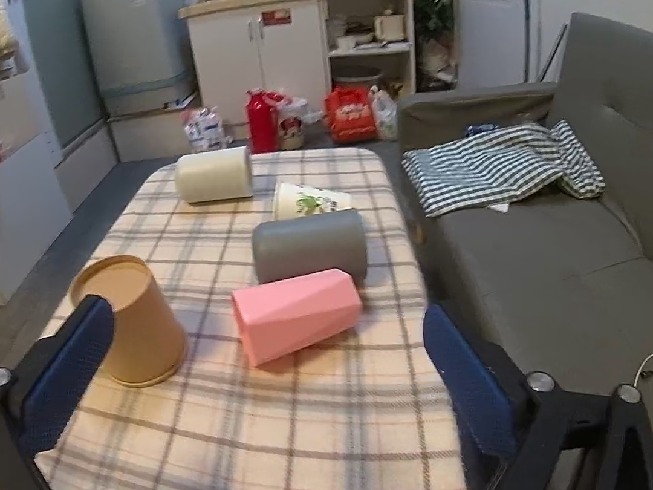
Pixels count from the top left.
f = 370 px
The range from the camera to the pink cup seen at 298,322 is 26.6 centimeters.
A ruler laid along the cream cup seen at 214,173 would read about 10.9 centimeters.
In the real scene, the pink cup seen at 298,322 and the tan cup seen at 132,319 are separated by 12.4 centimeters, point to point.
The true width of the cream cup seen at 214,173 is 6.9 centimeters.
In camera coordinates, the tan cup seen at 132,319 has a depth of 25.0 centimeters.
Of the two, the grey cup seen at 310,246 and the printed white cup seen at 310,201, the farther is the printed white cup.
